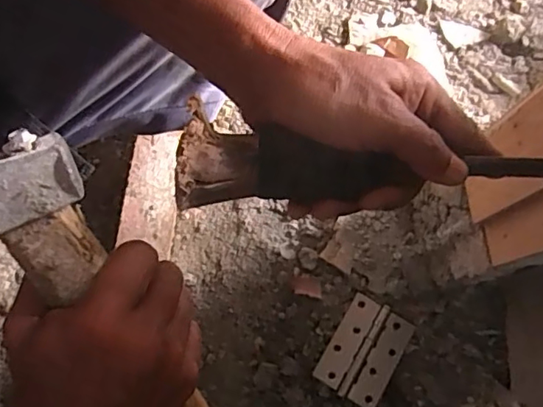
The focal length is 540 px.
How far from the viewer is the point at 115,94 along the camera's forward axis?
0.360 metres

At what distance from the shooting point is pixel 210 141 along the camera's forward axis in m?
0.272

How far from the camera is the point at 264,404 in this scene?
23.53 inches

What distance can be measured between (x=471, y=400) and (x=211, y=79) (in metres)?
0.459

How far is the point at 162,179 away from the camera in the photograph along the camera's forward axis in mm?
598

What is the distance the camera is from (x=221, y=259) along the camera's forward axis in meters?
0.624

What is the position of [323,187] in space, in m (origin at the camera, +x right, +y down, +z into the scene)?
(0.028, -0.010, 0.292)

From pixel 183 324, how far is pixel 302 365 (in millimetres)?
335

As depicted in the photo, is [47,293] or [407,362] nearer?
[47,293]

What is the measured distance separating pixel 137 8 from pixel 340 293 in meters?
0.411

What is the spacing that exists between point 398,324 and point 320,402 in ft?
0.380

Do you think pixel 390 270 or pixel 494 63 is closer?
pixel 390 270

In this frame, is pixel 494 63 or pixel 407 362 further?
pixel 494 63

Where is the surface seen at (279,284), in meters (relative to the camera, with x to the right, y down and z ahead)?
(0.008, 0.088, 0.618)

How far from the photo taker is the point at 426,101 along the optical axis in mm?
286

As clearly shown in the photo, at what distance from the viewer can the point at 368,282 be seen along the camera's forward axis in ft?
1.988

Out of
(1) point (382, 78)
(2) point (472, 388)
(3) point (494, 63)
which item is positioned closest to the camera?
(1) point (382, 78)

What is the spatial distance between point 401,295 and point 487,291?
90mm

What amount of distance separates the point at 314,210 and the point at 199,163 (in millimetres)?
70

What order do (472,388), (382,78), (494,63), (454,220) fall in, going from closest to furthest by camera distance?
1. (382,78)
2. (454,220)
3. (472,388)
4. (494,63)

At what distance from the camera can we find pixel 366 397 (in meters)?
0.587

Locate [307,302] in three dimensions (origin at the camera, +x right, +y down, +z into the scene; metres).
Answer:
(0.039, 0.107, 0.618)

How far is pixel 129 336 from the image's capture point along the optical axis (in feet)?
0.844
